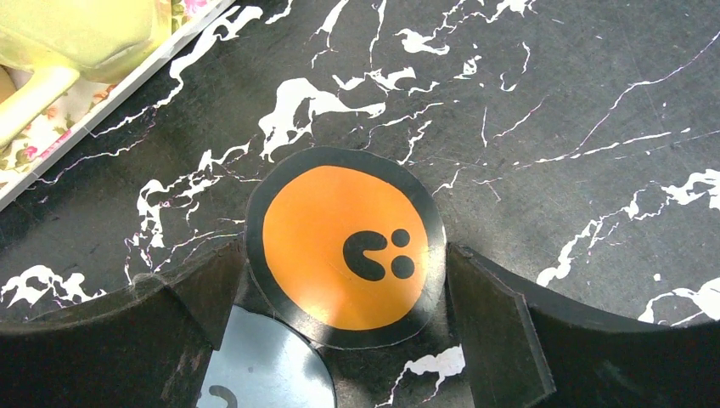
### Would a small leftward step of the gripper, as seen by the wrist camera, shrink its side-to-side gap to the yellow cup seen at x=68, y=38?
Yes

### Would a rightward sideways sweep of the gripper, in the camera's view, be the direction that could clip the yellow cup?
No

